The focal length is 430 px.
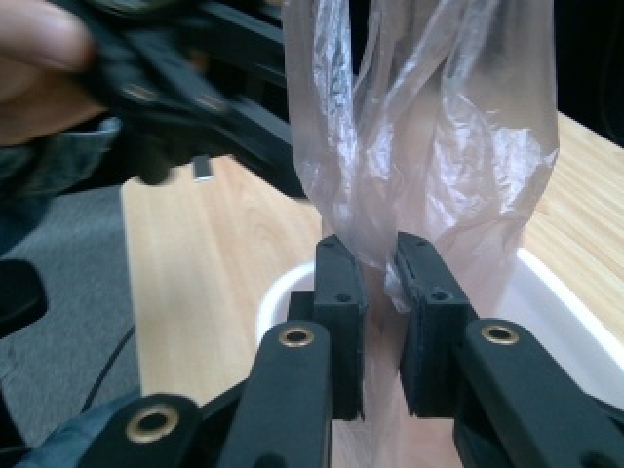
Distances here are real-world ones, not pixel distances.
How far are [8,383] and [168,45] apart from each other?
1.159m

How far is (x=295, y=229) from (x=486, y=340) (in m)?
0.372

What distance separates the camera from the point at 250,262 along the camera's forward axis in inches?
15.92

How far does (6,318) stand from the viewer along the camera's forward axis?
1.204 feet

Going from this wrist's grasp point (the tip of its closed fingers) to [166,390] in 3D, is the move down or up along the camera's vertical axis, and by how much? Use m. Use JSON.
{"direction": "down", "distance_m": 0.110}

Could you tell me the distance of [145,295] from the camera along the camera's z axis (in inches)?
15.00

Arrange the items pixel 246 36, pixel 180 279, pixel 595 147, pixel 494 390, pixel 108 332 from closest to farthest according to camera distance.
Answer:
pixel 494 390 < pixel 246 36 < pixel 180 279 < pixel 595 147 < pixel 108 332

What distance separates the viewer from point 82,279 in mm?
1241

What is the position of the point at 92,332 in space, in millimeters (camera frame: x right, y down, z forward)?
(-564, 254, 1116)

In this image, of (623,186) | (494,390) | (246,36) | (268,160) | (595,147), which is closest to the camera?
(494,390)

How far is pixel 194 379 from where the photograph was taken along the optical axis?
1.048 feet

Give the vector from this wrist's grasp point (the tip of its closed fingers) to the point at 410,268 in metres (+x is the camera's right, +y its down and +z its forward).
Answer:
(0.007, 0.001, -0.022)

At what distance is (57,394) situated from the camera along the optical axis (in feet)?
3.267

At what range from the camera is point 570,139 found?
537 mm

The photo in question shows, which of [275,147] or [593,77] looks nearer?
[275,147]

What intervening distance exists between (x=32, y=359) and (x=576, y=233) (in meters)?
1.190

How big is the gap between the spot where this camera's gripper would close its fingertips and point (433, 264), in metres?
0.024

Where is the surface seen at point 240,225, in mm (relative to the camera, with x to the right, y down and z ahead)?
(-73, -9, 444)

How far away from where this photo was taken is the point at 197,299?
37.5cm

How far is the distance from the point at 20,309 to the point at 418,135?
0.389 meters

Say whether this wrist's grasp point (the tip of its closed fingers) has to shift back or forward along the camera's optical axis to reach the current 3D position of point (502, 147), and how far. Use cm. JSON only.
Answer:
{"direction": "forward", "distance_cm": 2.1}

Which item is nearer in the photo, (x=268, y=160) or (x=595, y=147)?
(x=268, y=160)

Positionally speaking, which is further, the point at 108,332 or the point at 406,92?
the point at 108,332

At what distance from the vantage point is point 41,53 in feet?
0.498

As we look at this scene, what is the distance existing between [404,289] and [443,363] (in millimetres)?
17

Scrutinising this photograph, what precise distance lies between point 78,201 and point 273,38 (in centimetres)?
153.7

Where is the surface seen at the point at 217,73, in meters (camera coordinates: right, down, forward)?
(-0.043, -0.073, 0.194)
